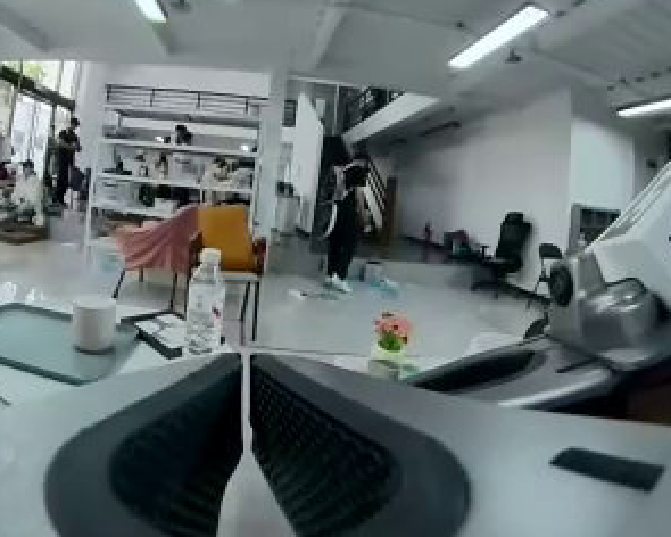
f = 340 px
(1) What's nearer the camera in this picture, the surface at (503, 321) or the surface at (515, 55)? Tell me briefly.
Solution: It's the surface at (515, 55).
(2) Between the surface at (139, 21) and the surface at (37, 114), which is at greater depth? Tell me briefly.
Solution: The surface at (37, 114), it's more distant.
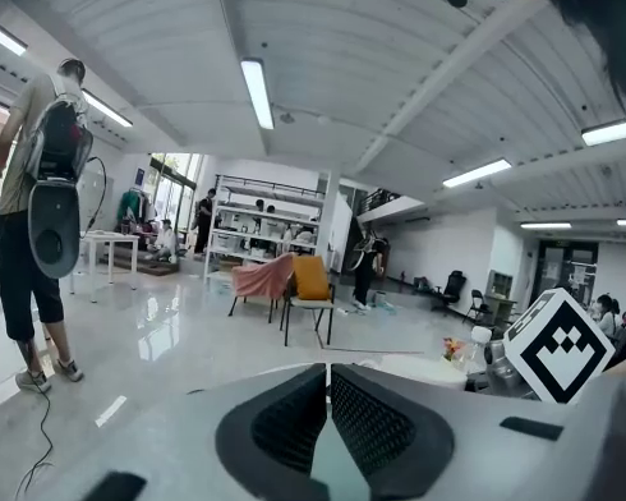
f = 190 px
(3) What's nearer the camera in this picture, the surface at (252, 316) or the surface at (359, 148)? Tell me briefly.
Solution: It's the surface at (252, 316).
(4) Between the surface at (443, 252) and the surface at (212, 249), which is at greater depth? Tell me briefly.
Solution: The surface at (443, 252), it's more distant.
